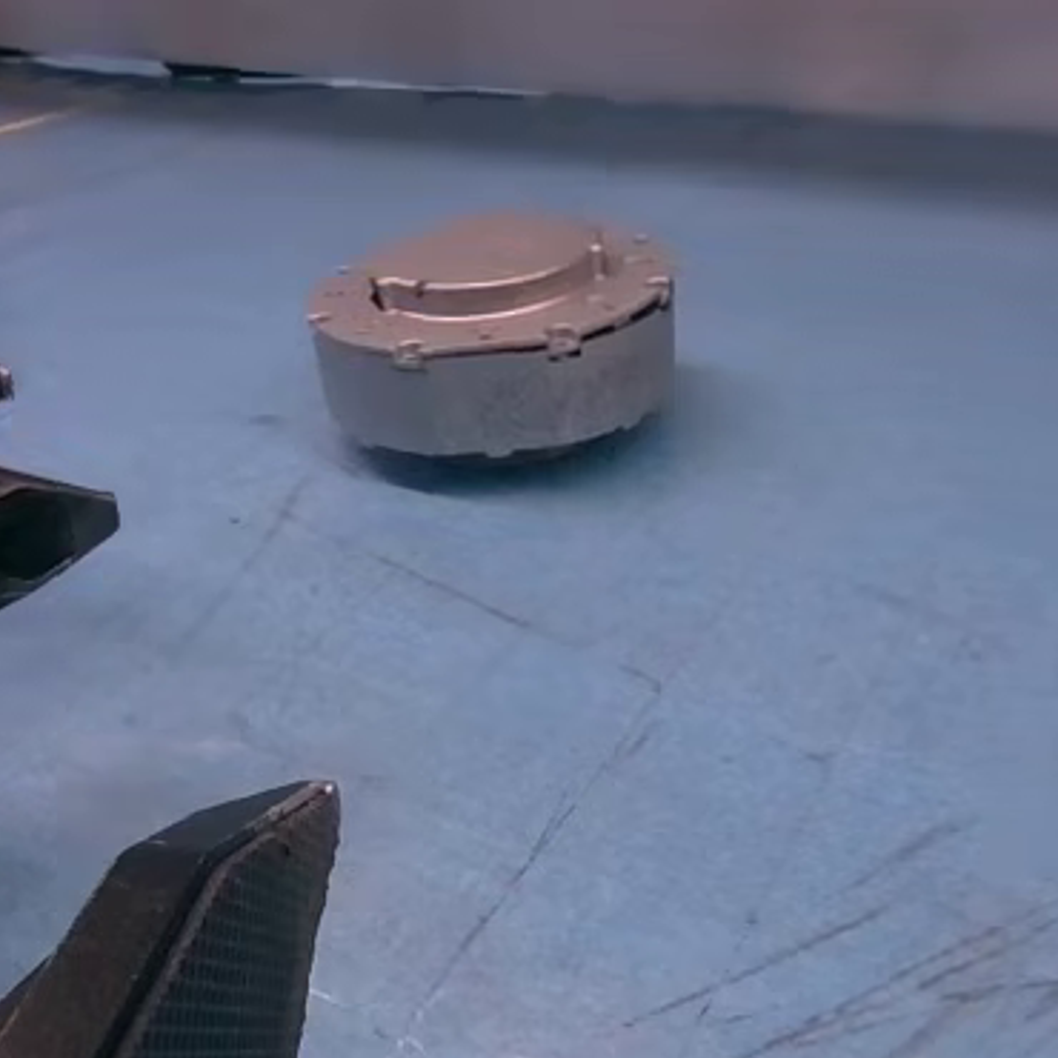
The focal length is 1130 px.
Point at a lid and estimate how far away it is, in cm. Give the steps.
Location: (501, 281)
Edges: (314, 299), (670, 271)
Apparent span = √((670 − 314)² + (299 − 271)²) = 357 px
Real span ≈ 9.3 cm
Depth = focal length × real span ÷ apparent span = 1130 × 9.3 ÷ 357 = 29.4 cm
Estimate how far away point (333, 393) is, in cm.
28.8
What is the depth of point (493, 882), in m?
0.183
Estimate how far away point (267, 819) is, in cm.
9.0
